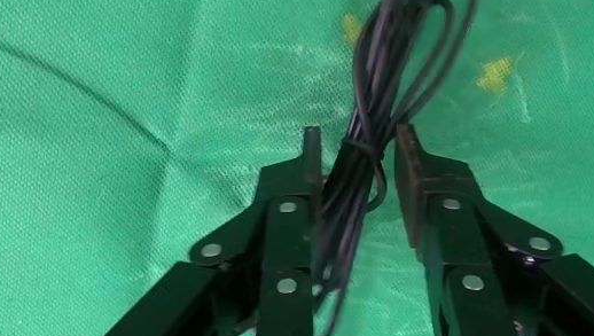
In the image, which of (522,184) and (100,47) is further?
(522,184)

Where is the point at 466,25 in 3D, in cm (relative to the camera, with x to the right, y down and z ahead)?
(5.8, -4.9, 16.7)

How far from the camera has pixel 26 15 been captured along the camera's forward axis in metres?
0.15

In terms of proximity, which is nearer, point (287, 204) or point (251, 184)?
point (287, 204)

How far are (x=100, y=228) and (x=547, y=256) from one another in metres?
0.13

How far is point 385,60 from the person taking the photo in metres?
0.15

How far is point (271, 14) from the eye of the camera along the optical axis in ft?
0.52

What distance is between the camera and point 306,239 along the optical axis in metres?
0.10

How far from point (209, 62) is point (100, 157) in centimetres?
4.6

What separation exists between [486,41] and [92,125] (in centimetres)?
13.5

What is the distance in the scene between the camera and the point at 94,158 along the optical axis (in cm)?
16.1

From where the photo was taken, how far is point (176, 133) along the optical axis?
0.535 ft

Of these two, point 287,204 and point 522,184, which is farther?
point 522,184

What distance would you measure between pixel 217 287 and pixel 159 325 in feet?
0.05

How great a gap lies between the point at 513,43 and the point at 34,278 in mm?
180

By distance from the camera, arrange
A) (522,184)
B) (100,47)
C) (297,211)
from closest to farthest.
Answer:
(297,211) → (100,47) → (522,184)

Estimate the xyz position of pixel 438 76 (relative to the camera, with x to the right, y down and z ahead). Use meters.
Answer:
(0.049, -0.032, 0.169)

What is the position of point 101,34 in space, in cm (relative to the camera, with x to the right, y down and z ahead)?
(-5.9, -4.0, 15.3)

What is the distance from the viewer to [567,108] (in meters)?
0.18

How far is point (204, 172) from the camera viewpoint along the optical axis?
0.550 feet

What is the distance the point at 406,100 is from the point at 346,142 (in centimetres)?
3.5

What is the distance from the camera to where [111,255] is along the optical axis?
0.17m

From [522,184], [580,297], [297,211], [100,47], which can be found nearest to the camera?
[580,297]
